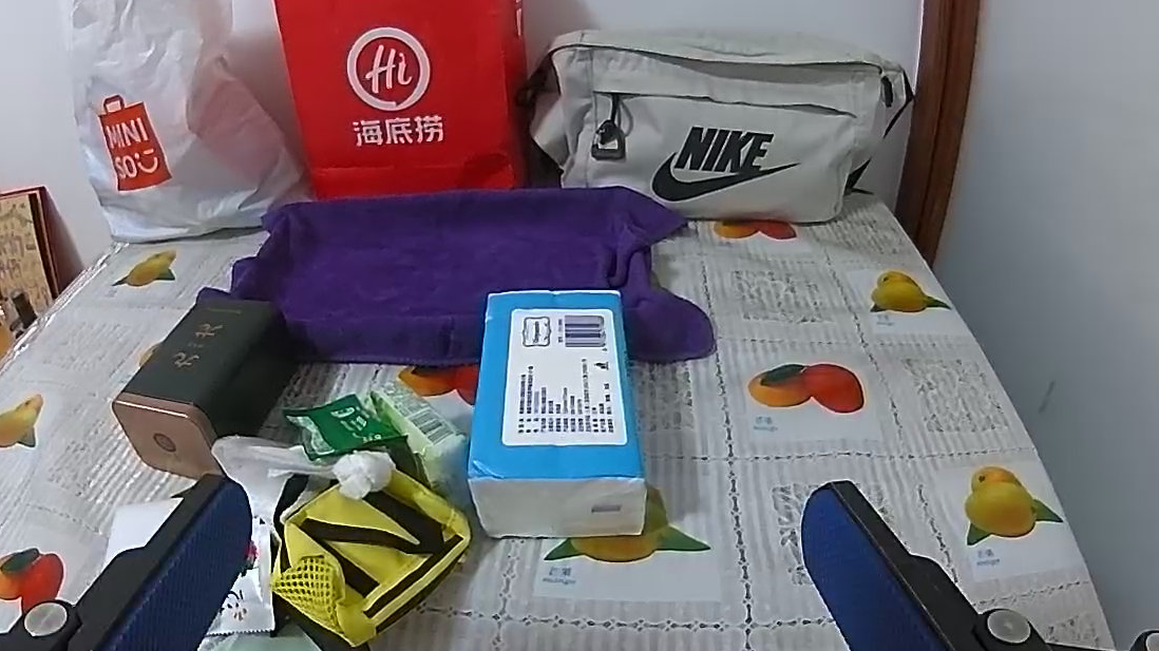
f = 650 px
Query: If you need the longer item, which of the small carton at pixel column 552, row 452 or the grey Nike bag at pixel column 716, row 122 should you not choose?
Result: the small carton
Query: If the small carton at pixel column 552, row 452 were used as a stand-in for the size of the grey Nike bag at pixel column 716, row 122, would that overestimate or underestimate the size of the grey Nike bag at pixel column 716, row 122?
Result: underestimate
